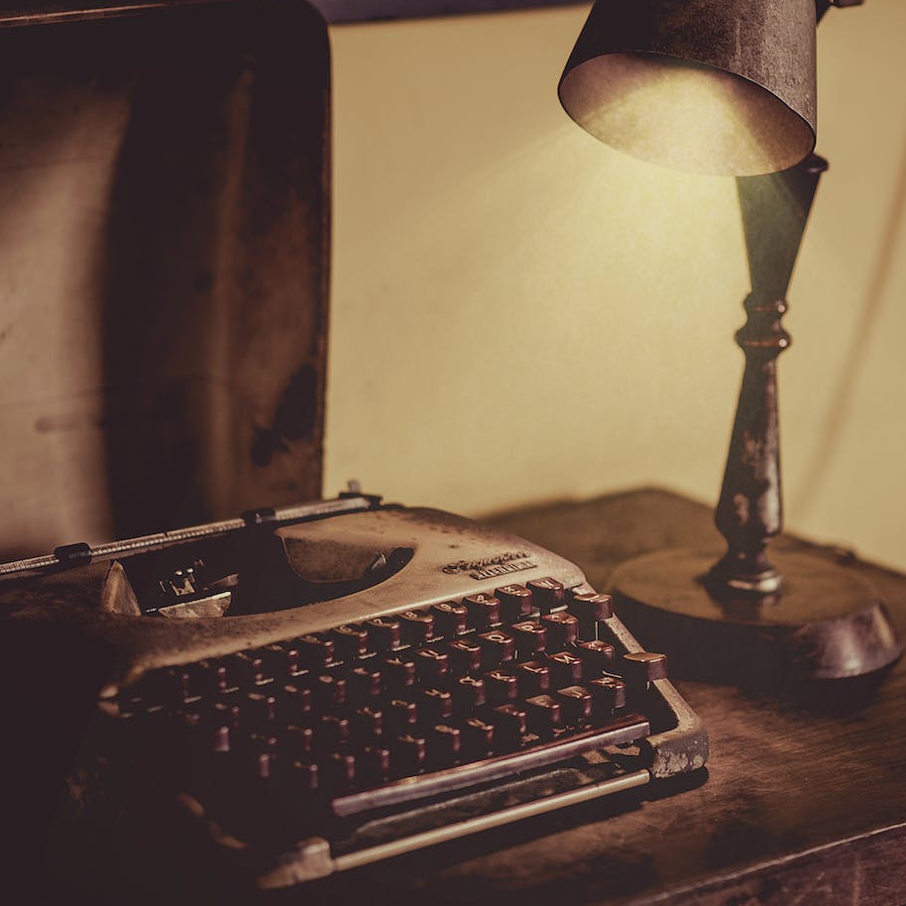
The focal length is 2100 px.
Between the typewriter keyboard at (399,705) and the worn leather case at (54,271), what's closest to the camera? the typewriter keyboard
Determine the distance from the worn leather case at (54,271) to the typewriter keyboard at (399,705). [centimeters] 34.5 cm
